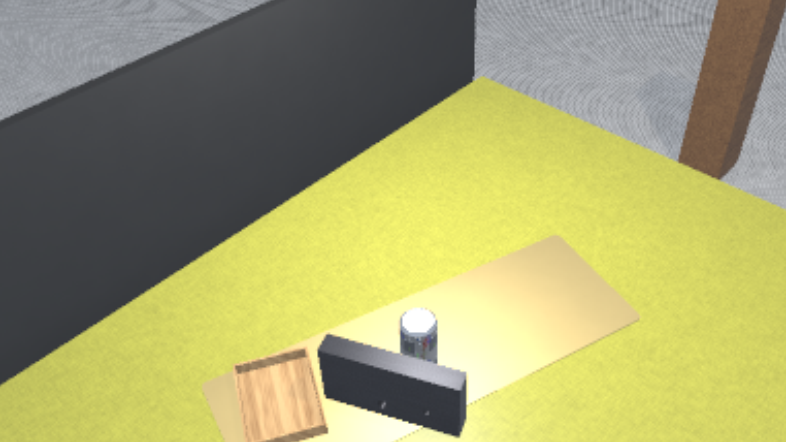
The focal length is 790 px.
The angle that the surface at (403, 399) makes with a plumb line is 0°.
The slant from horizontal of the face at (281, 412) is 0°.
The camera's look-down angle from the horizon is 42°.
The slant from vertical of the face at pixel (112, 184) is 0°.
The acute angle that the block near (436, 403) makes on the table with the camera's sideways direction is 22°.
